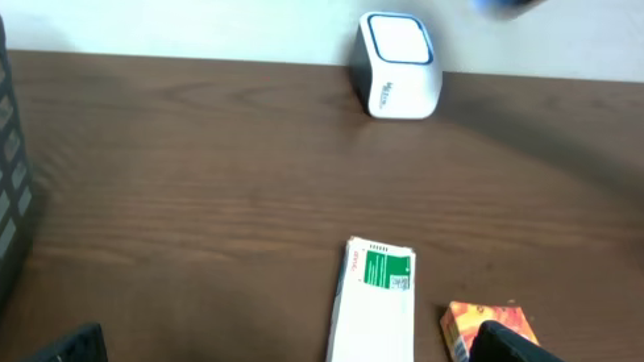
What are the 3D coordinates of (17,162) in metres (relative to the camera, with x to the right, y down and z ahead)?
(-0.197, -0.012, 0.261)

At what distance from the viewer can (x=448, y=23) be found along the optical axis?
0.616m

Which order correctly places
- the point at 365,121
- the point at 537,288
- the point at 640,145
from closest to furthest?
the point at 537,288 < the point at 365,121 < the point at 640,145

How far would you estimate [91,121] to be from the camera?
1.408 feet

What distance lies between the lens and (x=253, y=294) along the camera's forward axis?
30.8cm

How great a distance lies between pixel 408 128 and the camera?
1.716 ft

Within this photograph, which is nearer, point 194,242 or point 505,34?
point 194,242

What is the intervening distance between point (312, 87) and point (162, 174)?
0.820 ft

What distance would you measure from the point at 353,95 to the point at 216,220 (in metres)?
0.285

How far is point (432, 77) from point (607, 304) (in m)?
0.284

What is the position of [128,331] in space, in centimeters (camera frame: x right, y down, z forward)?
(-12.7, 9.8, 26.8)

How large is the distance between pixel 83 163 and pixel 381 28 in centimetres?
37.0

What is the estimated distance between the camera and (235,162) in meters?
0.419

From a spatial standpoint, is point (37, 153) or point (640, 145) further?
point (640, 145)

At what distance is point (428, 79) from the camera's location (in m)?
0.503

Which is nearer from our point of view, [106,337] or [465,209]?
[106,337]

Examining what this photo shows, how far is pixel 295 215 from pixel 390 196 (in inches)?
3.91

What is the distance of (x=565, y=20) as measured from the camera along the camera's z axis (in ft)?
2.127

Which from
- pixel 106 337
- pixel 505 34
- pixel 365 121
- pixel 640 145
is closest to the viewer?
pixel 106 337

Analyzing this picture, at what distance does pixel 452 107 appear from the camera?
1.915 feet

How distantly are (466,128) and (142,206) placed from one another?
0.392m

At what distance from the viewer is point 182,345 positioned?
0.268 meters

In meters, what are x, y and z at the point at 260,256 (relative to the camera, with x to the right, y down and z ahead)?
(-0.050, 0.060, 0.336)
